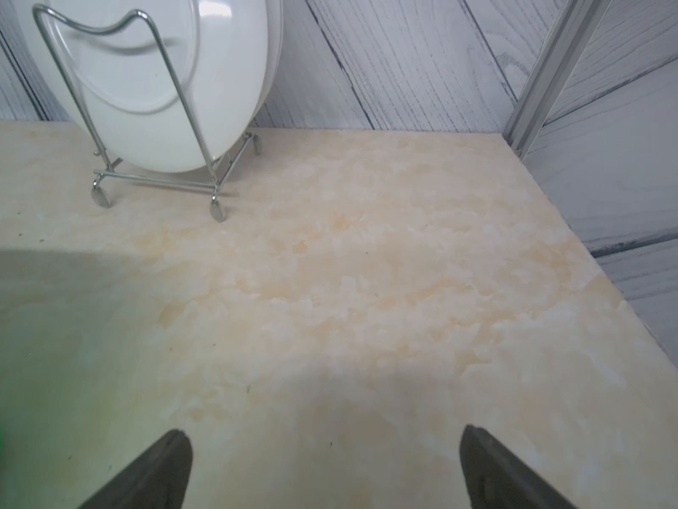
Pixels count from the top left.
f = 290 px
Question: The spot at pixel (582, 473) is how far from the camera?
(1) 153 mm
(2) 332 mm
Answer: (1)

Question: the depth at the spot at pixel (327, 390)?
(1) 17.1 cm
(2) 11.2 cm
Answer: (1)

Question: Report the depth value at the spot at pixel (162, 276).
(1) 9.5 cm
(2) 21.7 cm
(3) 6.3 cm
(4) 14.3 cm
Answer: (2)

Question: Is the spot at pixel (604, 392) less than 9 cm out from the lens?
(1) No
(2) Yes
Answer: (1)

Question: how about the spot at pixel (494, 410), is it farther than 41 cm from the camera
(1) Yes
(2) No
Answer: (2)

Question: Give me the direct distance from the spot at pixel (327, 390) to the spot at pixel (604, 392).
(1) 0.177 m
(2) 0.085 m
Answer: (1)

